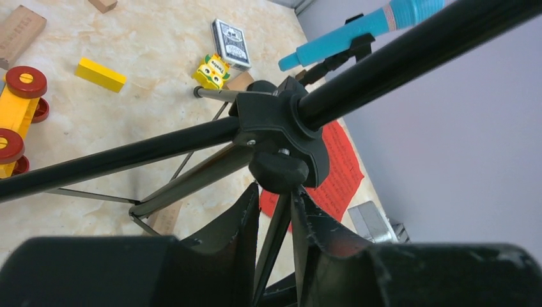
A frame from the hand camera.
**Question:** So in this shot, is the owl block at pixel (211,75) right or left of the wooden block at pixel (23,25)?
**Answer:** right

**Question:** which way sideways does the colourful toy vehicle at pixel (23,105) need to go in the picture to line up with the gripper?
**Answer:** right

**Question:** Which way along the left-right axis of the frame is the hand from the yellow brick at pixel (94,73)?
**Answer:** right

